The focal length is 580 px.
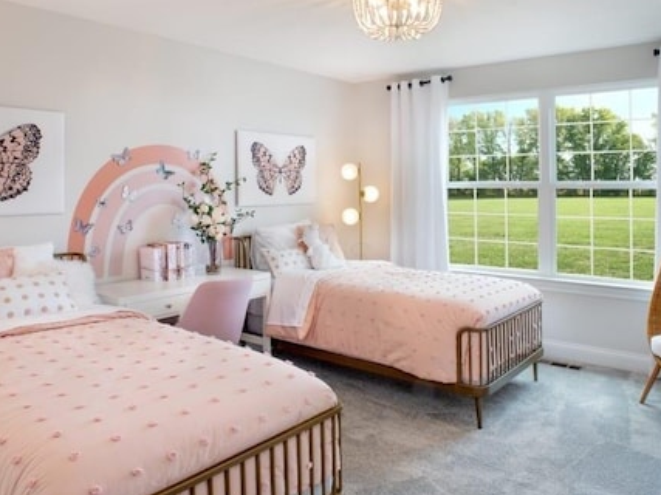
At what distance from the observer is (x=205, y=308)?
10.3 feet

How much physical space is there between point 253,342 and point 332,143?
2.16m

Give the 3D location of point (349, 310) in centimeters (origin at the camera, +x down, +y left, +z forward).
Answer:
(42, -12, 394)

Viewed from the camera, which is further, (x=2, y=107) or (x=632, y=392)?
(x=632, y=392)

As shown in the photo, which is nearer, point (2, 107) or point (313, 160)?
point (2, 107)

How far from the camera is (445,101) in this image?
203 inches

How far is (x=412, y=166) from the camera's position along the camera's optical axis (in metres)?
5.33

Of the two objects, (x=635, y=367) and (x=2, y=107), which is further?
(x=635, y=367)

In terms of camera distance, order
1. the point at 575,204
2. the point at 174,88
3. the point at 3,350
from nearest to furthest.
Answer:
the point at 3,350 < the point at 174,88 < the point at 575,204

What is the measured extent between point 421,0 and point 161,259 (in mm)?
2195

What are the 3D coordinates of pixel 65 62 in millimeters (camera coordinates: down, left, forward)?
(-1104, 1577, 3310)

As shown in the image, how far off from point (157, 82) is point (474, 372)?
2.77m

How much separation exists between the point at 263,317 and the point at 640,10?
3063mm

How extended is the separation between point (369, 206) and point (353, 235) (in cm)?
33

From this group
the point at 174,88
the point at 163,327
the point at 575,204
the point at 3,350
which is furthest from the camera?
the point at 575,204

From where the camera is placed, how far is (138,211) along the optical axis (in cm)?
380

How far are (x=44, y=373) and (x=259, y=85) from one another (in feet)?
10.8

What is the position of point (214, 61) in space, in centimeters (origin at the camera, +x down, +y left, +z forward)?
(-140, 88, 429)

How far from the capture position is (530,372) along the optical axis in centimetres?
440

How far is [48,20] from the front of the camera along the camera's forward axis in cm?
321

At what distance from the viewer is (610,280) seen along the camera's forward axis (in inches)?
187

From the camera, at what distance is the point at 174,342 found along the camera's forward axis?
241 centimetres

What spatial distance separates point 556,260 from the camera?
497 cm
